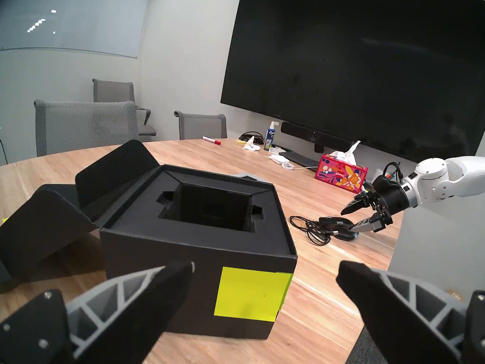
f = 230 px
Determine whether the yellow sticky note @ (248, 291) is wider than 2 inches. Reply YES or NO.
YES.

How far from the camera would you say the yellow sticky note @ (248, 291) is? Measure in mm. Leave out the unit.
261

